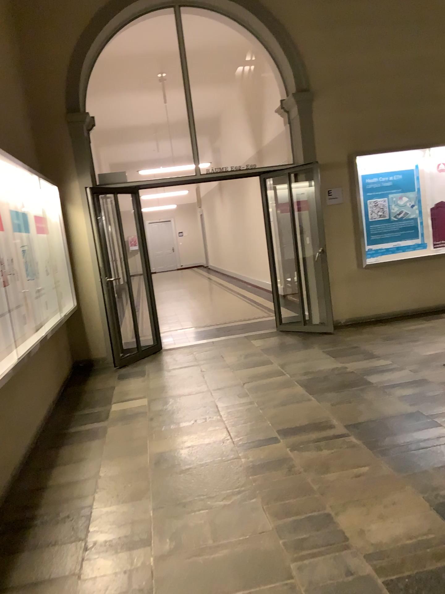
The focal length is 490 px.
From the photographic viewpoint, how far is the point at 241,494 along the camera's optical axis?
2.69 meters

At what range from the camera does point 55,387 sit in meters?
4.70

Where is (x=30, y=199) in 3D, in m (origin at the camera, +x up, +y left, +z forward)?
(0.78, 1.65, 4.24)

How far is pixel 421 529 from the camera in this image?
222cm

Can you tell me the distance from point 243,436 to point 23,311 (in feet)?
6.23

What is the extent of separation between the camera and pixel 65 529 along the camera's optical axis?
2.57 metres

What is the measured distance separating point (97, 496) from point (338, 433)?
1.57 meters

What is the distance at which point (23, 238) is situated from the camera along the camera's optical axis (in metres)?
3.93

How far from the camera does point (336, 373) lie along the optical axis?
452 cm

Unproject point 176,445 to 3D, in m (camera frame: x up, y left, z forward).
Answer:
(-1.07, 0.31, 3.41)

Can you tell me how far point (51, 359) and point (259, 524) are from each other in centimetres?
276

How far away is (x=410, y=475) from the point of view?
2.66 metres

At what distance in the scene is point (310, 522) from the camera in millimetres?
2363

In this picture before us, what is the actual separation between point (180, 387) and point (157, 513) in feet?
6.80

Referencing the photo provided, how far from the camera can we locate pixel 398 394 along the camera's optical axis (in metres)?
3.82

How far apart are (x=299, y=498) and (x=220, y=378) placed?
7.45 feet

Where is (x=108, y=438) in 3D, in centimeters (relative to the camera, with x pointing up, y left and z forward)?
(-110, 84, 367)

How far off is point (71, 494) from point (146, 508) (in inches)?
21.3
